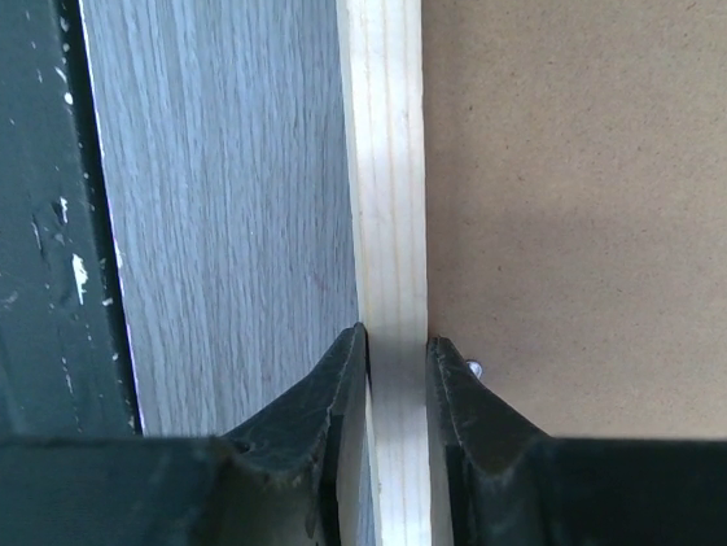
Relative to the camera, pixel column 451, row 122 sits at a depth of 149 millimetres.
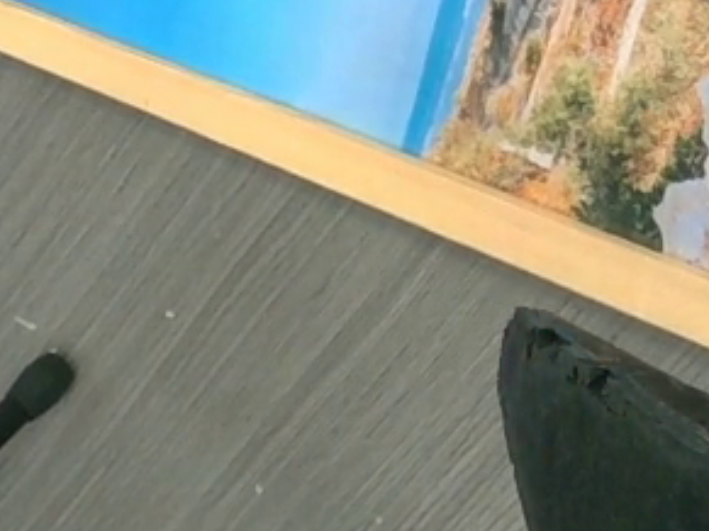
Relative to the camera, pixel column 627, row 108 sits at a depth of 349 millimetres.
